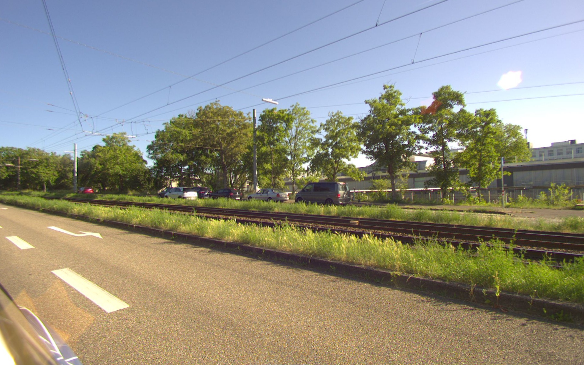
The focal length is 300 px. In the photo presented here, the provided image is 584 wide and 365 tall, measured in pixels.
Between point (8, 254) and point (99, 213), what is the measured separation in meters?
6.73

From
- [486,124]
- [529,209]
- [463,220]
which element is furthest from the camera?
[486,124]

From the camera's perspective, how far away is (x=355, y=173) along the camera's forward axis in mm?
35341

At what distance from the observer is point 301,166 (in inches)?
1594

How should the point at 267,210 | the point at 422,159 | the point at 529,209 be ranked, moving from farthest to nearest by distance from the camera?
1. the point at 422,159
2. the point at 529,209
3. the point at 267,210

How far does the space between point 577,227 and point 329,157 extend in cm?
2435

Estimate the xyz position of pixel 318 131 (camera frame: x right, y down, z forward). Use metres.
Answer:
(3.71, -5.78, 35.94)

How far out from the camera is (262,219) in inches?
552

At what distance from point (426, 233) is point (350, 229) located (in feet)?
7.55

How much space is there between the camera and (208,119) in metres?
38.5

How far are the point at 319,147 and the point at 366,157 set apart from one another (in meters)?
13.8

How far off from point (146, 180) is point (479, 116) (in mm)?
59233

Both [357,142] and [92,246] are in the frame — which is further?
[357,142]

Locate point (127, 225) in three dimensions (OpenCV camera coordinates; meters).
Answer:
(-5.64, 1.51, 10.67)

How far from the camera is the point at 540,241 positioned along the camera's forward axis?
24.8ft

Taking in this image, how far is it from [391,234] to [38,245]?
9761 millimetres

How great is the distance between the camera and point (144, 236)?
30.1 feet

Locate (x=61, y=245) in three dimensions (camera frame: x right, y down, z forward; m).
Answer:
(-5.93, 1.63, 7.97)

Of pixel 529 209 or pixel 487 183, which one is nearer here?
pixel 529 209

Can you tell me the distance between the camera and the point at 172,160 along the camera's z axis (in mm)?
53073

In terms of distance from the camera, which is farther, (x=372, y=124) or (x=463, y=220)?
(x=372, y=124)

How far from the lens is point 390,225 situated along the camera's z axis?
11.6 m

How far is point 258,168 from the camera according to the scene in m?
43.5
